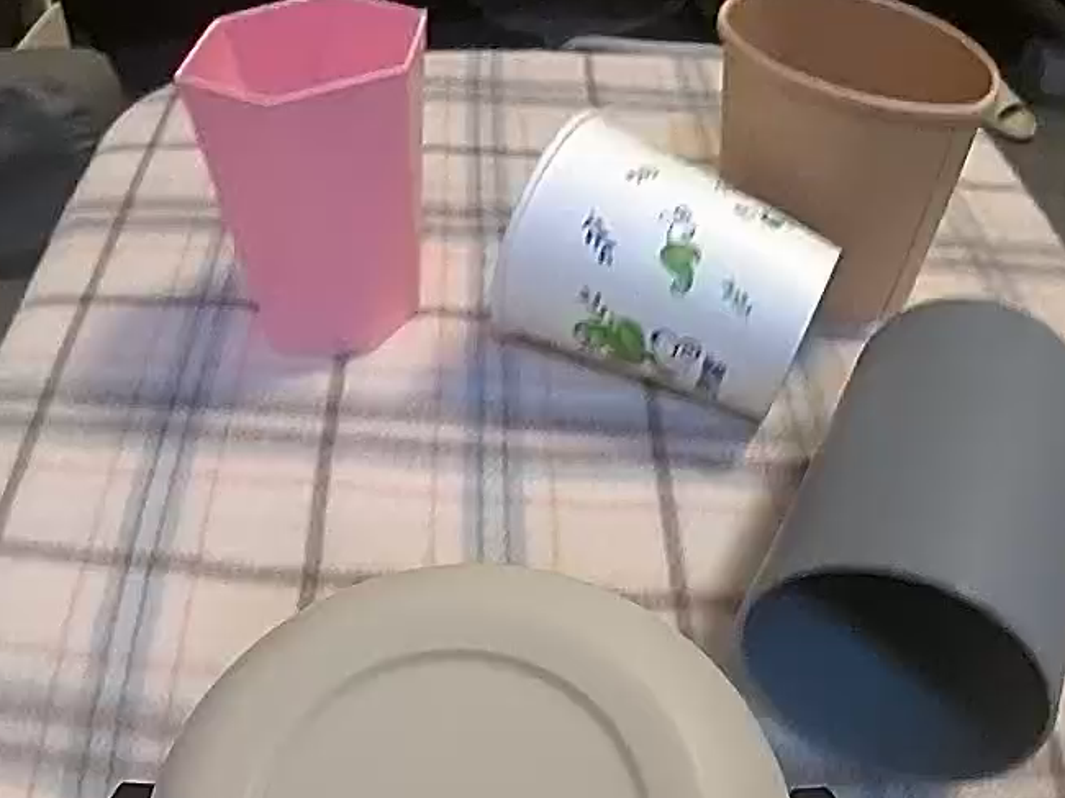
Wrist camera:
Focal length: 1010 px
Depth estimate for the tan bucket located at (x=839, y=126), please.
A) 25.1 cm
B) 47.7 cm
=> A) 25.1 cm
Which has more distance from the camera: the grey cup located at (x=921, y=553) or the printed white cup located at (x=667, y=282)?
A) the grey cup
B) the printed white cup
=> B) the printed white cup
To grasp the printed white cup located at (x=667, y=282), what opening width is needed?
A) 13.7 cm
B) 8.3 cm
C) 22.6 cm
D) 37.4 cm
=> B) 8.3 cm
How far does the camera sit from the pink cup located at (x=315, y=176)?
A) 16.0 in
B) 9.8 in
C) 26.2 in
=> B) 9.8 in
